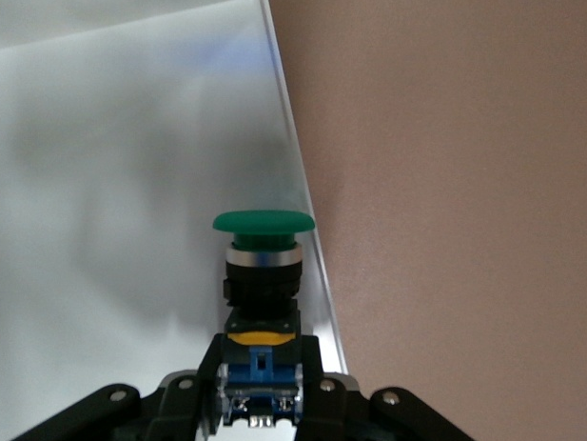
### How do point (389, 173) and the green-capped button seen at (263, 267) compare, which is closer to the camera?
the green-capped button seen at (263, 267)

